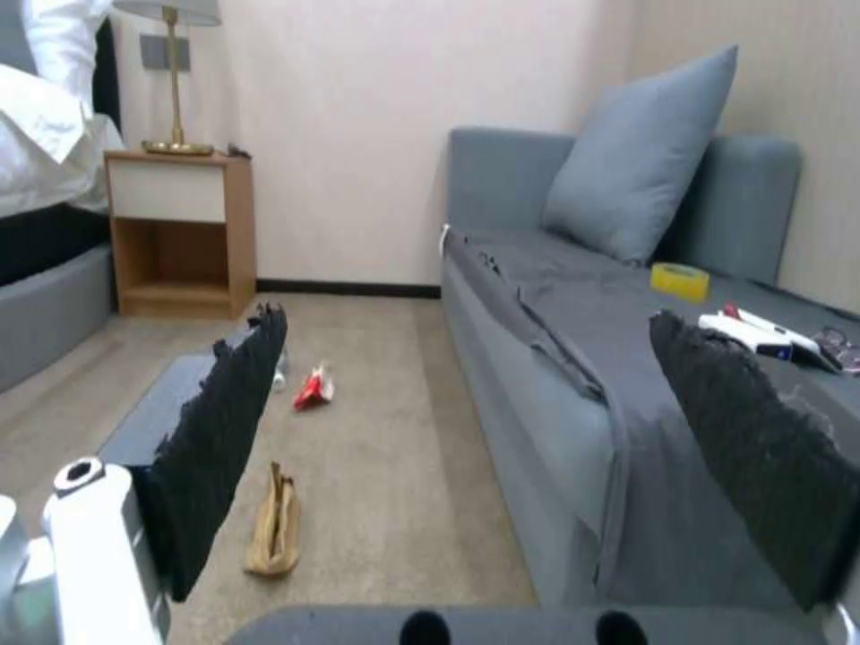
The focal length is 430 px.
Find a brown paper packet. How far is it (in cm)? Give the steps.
Location: (273, 552)
Opposite edges: (257, 516), (298, 527)
Span in the image = sqrt((298 - 257)^2 + (527 - 516)^2) = 42 px
Physical span: about 7.4 cm
Depth = focal length * physical span / span in the image = 430 * 7.4 / 42 = 75.8 cm
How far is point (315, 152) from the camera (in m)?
1.861
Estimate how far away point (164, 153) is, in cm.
150.1
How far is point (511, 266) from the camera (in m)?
1.062
